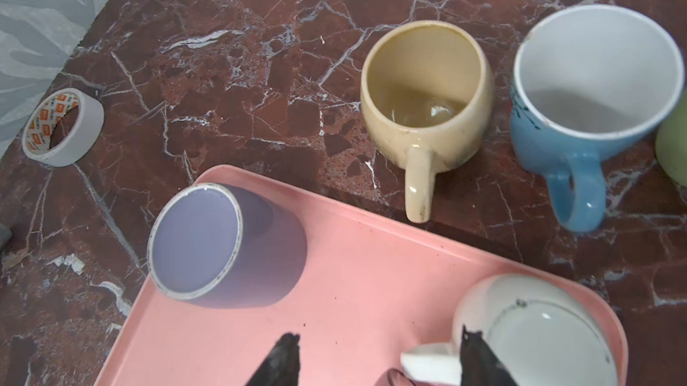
Which half of the frame is the better place to drop a tool that must not touch the white mug at 541,333, left or right?
left
If I slice the image with a vertical cut through the gripper, which piece, right or left, would contain the white mug at 541,333?
right
